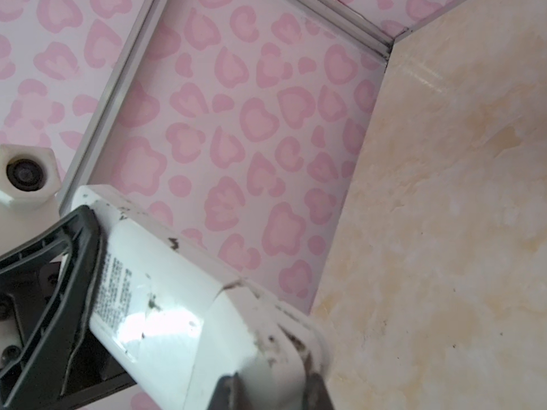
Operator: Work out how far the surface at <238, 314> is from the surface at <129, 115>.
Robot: 547 mm.
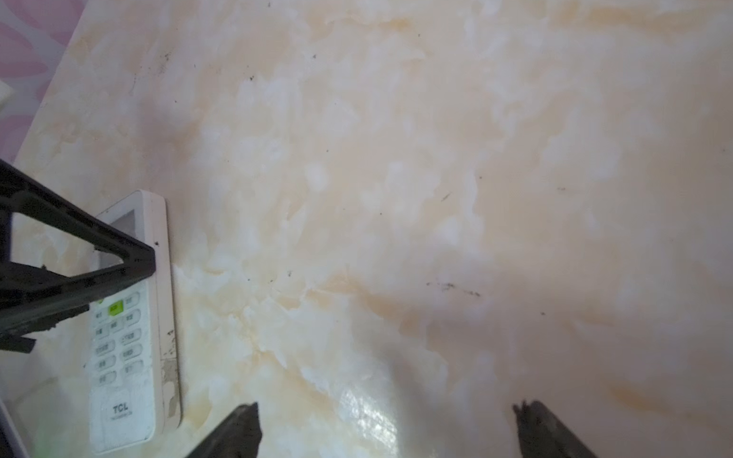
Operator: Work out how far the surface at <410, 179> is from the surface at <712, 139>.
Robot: 107 mm.
